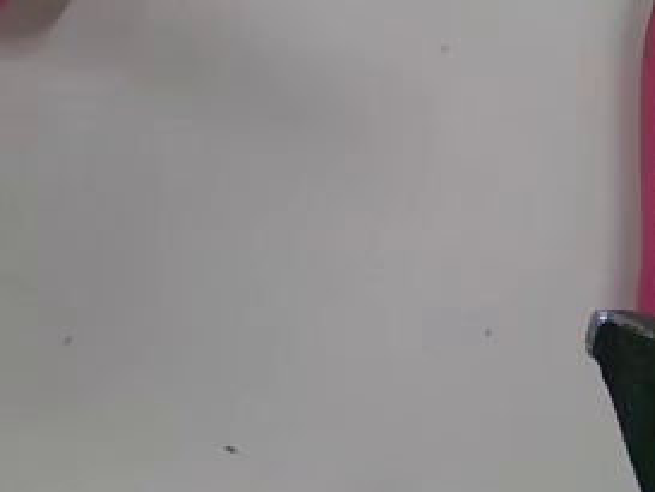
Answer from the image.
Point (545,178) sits 9.6in from the camera.
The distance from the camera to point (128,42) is 9.1in.
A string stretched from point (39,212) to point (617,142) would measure 5.7in.
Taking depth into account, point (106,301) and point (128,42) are 2.7in apart.
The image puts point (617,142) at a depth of 9.9in.
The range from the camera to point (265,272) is 8.6in.
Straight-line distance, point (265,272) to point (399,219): 1.4in.
